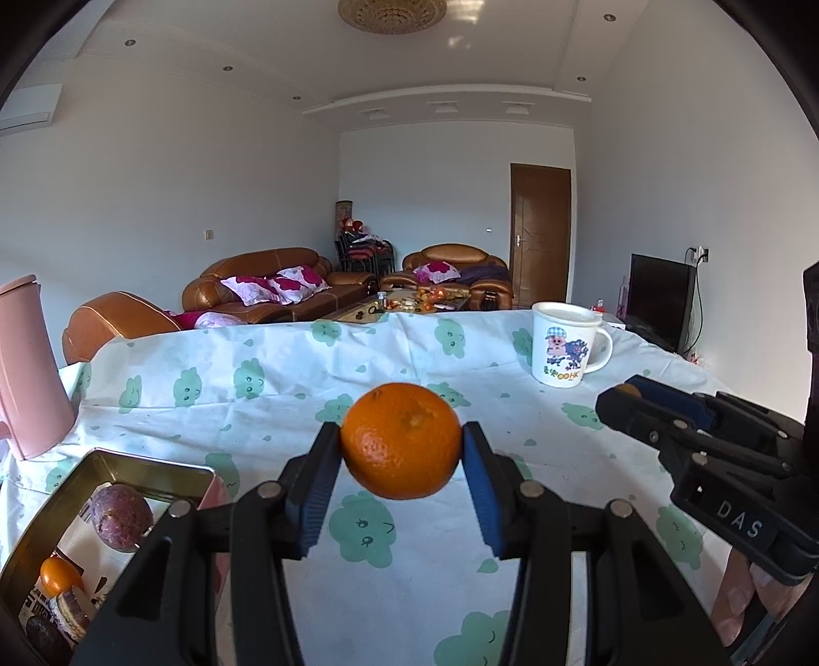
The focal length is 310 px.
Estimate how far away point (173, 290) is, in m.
2.13
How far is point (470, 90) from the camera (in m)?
2.66
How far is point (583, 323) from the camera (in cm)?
33.9
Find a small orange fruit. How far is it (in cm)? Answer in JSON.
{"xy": [399, 431], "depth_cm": 10.3}
